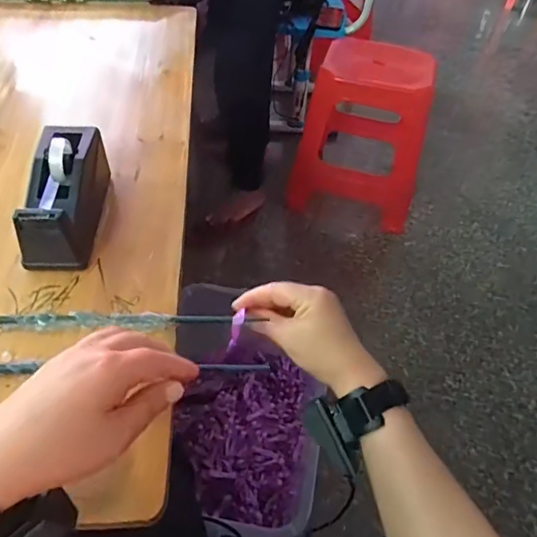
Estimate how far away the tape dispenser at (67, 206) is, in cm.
47.3
